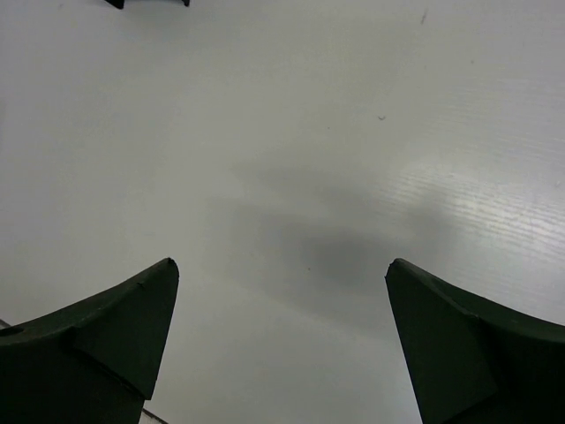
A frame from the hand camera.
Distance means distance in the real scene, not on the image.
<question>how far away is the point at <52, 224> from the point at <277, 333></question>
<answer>Around 14.0 inches</answer>
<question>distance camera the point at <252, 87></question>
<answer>Around 14.0 inches</answer>
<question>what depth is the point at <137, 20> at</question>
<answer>Around 16.2 inches</answer>
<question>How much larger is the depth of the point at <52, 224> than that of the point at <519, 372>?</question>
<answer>Around 16.1 inches</answer>
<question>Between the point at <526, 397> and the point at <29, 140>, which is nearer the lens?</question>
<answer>The point at <526, 397></answer>
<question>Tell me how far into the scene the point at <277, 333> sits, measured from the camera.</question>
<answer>Around 13.9 inches</answer>
